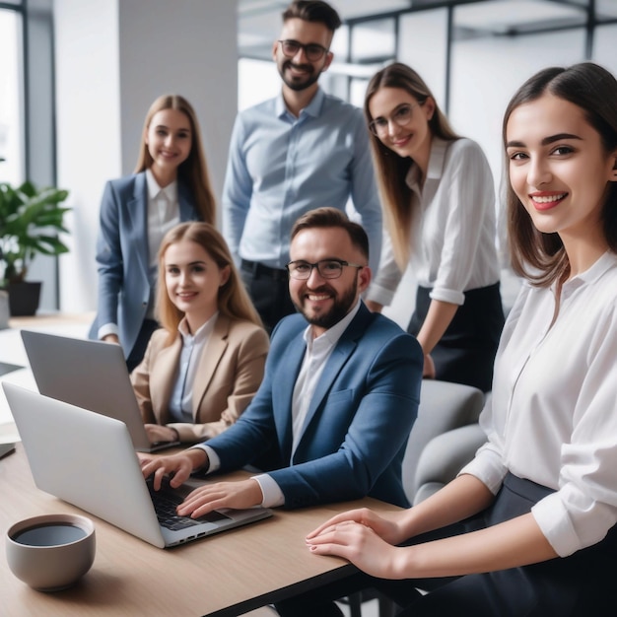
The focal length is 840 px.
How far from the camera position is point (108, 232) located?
3.04 meters

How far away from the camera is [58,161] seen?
490 cm

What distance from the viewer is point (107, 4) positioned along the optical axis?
428 centimetres

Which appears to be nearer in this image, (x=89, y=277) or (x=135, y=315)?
(x=135, y=315)

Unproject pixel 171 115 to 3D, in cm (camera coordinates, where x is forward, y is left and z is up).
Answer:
(291, 48, 67)

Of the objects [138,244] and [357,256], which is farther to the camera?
[138,244]

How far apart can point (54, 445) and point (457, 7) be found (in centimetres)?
644

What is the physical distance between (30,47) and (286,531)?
4.23 meters

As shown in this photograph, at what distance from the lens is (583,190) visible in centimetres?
124

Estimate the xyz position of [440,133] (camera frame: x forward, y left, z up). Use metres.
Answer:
(2.45, -0.38, 0.51)

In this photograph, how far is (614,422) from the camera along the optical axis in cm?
116

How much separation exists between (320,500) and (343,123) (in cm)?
174

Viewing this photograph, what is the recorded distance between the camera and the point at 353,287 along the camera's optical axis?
182 centimetres

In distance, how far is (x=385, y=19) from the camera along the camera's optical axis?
24.9 feet

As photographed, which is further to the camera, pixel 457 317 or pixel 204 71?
pixel 204 71

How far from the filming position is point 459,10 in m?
6.96

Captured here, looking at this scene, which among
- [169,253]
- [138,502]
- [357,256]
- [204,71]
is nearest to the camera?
[138,502]

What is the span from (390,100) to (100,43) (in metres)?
2.54

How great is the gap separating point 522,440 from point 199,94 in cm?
368

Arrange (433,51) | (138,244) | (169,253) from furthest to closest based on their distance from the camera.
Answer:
(433,51) → (138,244) → (169,253)

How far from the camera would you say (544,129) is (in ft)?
4.08

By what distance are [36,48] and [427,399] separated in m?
3.59

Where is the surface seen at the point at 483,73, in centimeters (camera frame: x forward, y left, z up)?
(689, -144, 193)
